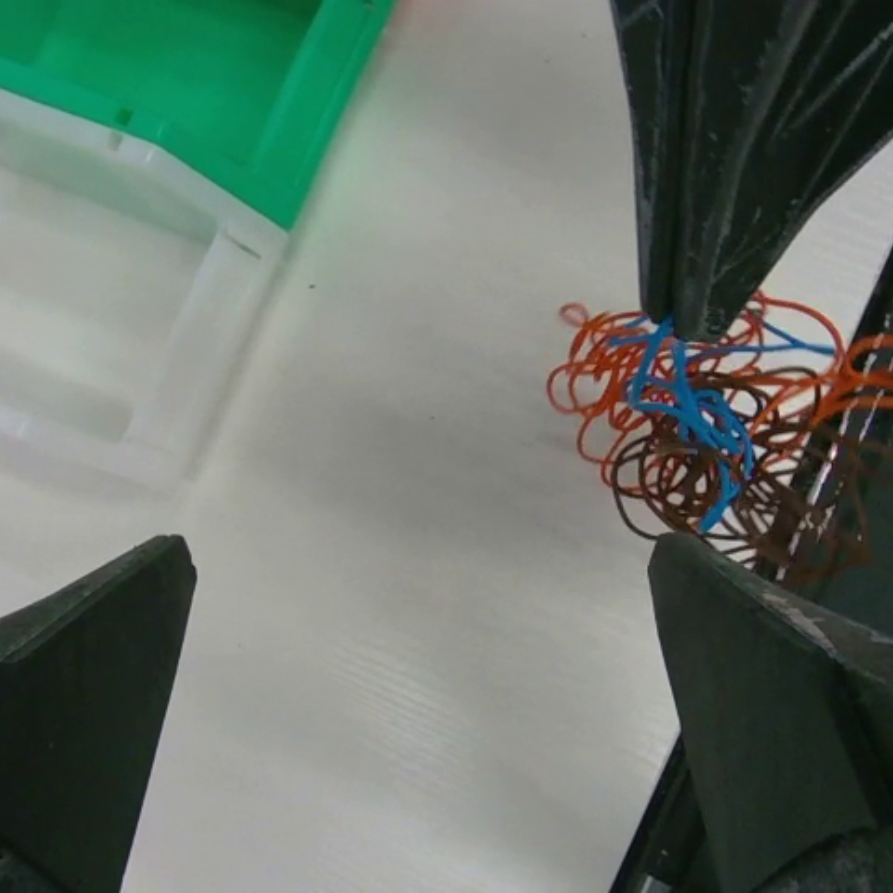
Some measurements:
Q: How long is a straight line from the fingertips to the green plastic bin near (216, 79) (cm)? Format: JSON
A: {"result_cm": 32.1}
